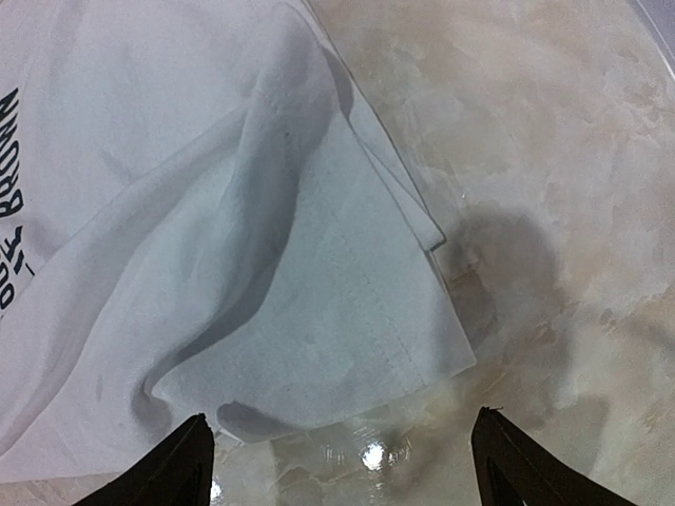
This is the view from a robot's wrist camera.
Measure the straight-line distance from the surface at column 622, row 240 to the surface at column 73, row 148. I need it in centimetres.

24.7 centimetres

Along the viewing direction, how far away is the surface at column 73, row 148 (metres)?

0.140 metres

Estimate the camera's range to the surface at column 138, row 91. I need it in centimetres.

13.4 centimetres

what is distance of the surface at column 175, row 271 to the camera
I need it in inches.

4.9 inches

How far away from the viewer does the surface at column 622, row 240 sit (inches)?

4.3 inches

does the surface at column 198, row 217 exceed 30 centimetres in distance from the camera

no

